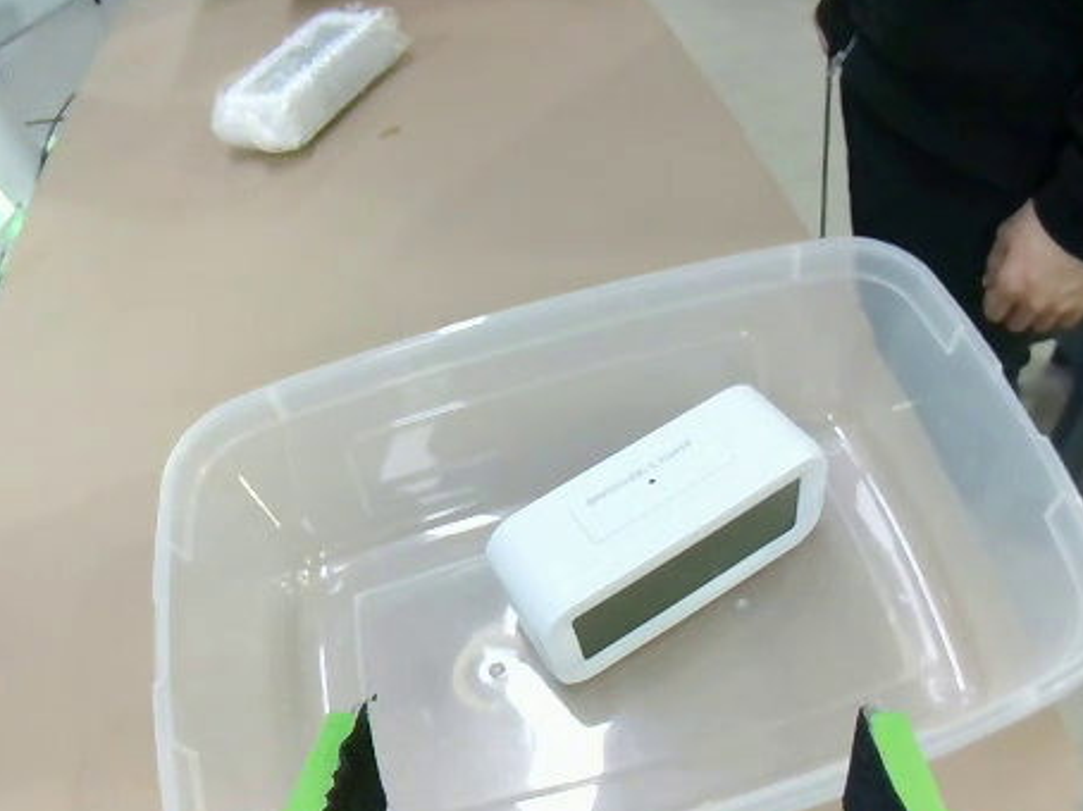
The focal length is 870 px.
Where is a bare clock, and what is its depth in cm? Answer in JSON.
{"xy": [664, 533], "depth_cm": 31.8}
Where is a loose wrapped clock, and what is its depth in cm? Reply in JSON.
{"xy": [306, 77], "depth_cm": 58.7}
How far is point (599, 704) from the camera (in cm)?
35.8
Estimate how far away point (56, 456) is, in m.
0.48
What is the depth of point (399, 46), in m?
0.66
